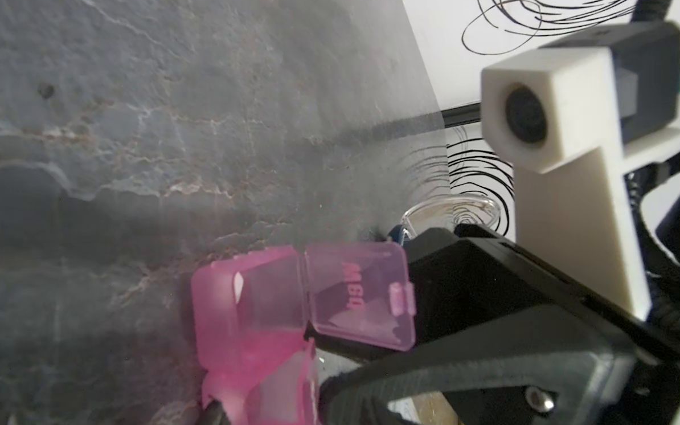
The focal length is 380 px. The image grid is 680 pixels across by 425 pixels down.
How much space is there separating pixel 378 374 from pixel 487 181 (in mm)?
783

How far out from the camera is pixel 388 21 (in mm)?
418

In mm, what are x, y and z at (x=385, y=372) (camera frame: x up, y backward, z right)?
(-44, -119, 12)

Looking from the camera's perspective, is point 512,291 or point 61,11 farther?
point 512,291

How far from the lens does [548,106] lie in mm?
117

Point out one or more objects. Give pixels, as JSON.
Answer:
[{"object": "pink pillbox", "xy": [258, 361]}]

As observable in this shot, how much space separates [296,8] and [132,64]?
12.6cm

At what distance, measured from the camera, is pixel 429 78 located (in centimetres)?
68.0

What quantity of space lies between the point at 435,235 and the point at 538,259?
0.134ft

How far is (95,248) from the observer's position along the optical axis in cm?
8.3

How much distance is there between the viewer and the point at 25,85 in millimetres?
71

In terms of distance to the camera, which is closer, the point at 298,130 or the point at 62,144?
the point at 62,144

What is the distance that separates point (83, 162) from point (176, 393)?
63mm

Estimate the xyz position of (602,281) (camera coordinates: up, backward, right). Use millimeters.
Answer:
(-22, -145, 89)

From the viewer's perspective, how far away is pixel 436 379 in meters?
0.120

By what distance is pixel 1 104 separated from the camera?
6.6 cm

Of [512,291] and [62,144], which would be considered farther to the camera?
[512,291]

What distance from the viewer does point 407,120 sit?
46.4 cm
